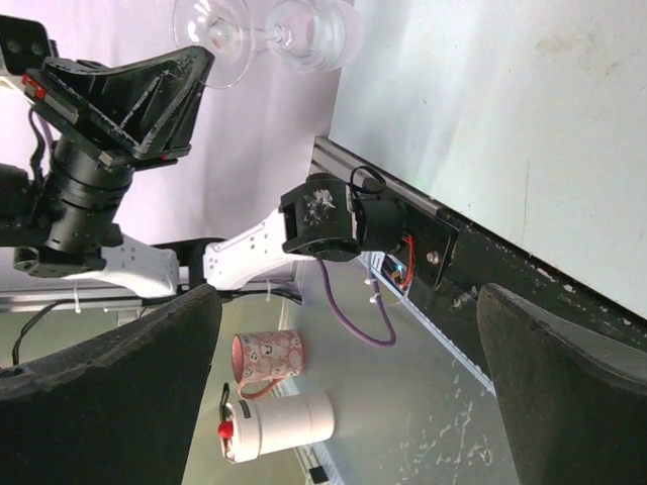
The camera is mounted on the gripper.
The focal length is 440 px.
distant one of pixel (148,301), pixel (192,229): pixel (192,229)
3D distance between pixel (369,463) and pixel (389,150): 43 centimetres
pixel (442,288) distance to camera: 46 centimetres
